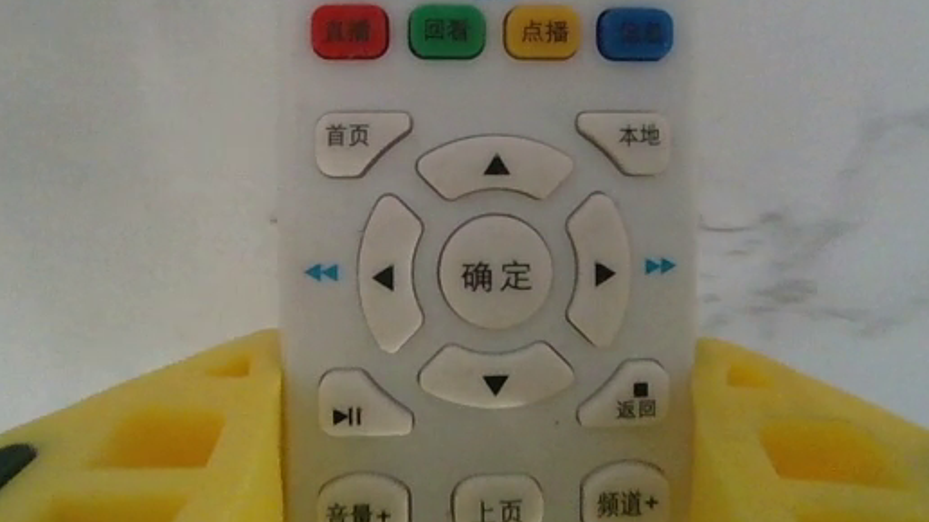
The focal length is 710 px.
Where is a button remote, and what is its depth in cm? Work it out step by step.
Position in the image: (487, 184)
Edges: (416, 167), (571, 167)
Size in pixels = 571 − 416 = 155 px
Actual size ≈ 1.7 cm
Distance from the camera = focal length × actual size / size in pixels = 710 × 1.7 / 155 = 7.8 cm
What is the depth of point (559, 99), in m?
0.079
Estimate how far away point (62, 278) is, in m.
0.105
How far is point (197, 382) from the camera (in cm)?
7.7
